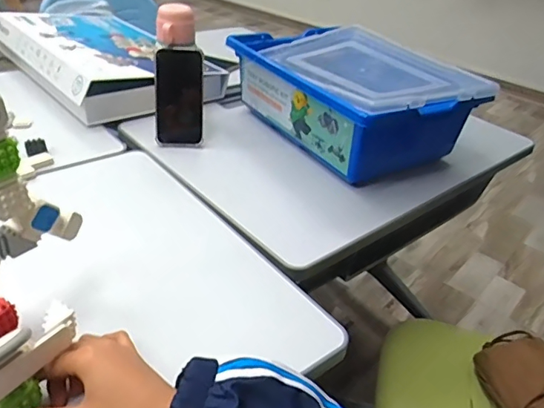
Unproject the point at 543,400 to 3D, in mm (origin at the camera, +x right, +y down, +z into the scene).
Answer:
(400, 290, 713)

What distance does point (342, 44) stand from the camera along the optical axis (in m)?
0.921

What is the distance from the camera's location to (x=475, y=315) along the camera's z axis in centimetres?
133.4

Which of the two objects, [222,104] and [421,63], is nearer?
[421,63]

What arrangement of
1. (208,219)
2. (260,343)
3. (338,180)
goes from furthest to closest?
1. (338,180)
2. (208,219)
3. (260,343)

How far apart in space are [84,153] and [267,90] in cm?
33.0

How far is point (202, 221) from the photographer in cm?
67.2

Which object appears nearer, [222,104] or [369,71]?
[369,71]

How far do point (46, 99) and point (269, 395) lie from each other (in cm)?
77.5

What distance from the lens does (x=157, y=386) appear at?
15.84 inches

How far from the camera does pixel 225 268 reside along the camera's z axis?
63.5cm

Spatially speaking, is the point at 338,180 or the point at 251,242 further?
the point at 338,180

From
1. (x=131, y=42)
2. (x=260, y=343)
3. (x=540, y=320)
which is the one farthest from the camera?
(x=540, y=320)

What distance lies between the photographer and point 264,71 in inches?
32.47

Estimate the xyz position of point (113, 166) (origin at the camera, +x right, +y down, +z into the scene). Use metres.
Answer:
(-0.252, -0.060, 0.766)

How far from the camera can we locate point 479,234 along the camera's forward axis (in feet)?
5.835

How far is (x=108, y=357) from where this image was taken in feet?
1.316

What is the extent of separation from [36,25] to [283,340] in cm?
93.0

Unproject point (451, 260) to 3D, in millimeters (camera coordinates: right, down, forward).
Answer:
(657, 205, 1769)

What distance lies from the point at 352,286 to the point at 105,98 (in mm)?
876

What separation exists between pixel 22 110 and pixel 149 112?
25.9cm

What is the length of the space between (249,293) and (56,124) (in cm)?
49.1

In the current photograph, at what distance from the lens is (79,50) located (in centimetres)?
96.3
